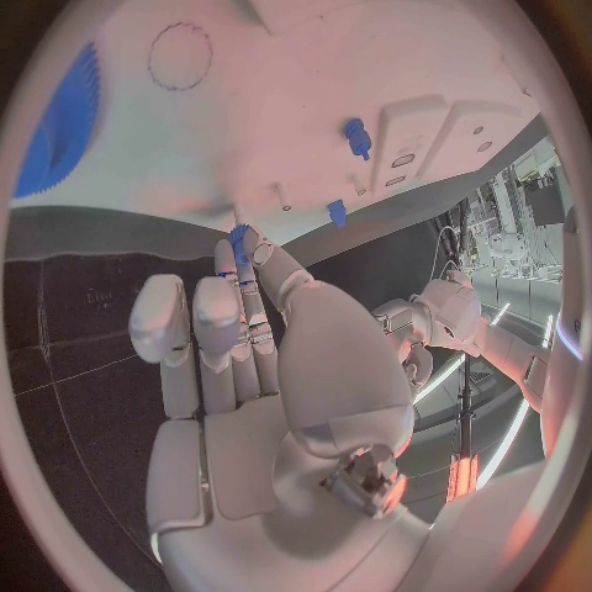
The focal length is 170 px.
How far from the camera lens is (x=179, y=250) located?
0.168 meters

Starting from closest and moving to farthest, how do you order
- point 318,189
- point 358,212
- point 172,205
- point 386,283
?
point 172,205
point 318,189
point 358,212
point 386,283

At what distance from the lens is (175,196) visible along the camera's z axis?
0.091 meters

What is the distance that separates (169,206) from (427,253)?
79.7 cm

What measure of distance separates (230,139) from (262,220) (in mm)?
109

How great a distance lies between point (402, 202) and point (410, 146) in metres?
0.198

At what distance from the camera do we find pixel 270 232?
227mm

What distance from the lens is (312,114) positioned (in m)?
0.072

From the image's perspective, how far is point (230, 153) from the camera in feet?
0.266

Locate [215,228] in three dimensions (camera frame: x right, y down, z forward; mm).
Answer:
(-78, -55, 156)

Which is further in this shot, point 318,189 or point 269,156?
point 318,189

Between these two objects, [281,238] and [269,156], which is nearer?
[269,156]

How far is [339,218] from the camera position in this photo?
191 millimetres

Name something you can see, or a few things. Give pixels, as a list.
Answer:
- blue toothed gear (62,125)

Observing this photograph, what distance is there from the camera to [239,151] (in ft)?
0.269

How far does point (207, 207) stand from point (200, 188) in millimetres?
25

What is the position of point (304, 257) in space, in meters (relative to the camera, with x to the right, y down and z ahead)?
(0.041, -0.093, 0.495)

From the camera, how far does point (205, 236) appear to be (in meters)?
0.165
